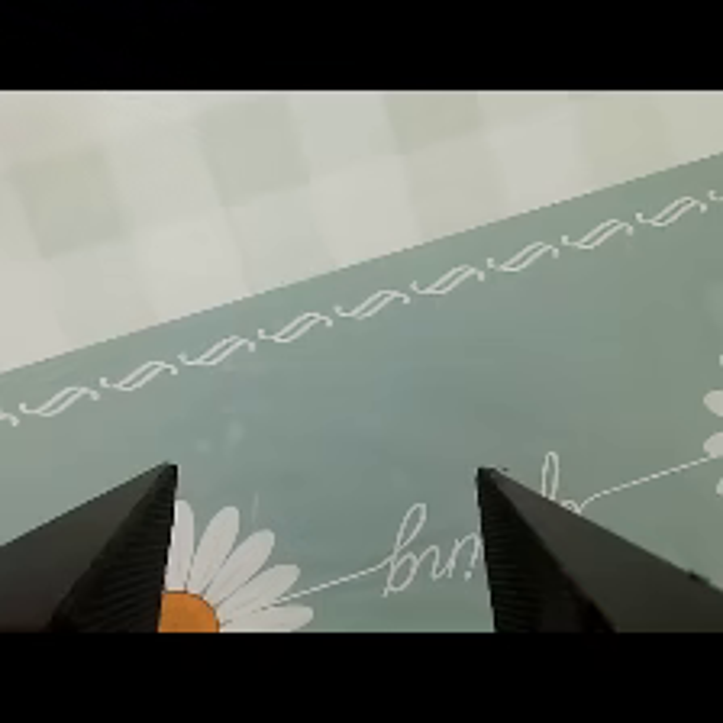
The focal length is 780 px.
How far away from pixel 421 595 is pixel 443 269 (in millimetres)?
148

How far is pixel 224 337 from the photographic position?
336mm

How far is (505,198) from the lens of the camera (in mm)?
343

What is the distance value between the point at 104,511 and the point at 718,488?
0.343m

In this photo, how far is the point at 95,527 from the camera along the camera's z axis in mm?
94

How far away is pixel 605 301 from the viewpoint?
35.2 centimetres

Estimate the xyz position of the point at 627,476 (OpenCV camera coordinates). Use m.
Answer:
(0.136, 0.048, 0.361)

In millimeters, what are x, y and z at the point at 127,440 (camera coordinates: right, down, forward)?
(-90, 29, 335)

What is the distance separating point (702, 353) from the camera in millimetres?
360

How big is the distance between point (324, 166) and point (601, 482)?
0.192 m

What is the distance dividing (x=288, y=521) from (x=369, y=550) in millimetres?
39

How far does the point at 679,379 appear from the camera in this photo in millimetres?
360

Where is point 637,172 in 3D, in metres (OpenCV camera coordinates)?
(0.135, -0.091, 0.348)

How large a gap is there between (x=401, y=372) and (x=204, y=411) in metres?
0.088

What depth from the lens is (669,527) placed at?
1.196 ft

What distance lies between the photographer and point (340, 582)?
349mm

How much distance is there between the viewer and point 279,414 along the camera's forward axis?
0.341 meters

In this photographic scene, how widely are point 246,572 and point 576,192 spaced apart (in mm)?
225
